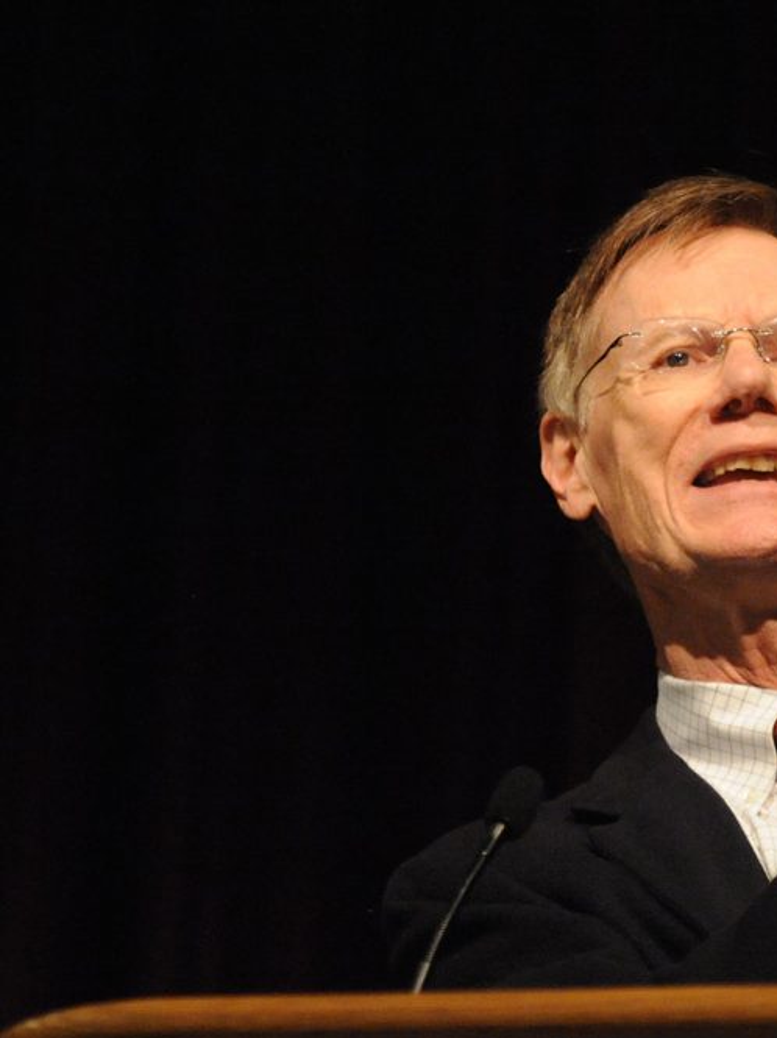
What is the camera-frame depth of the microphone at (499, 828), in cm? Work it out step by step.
Opposite edges: (542, 776), (409, 989)
True span across the line of sight: about 12.3 cm
Apparent span = sqrt((542 - 409)^2 + (989 - 776)^2) = 251 px
Focal length: about 11250 px
Distance from the camera = focal length * true span / apparent span = 11250 * 12.3 / 251 = 551.3 cm
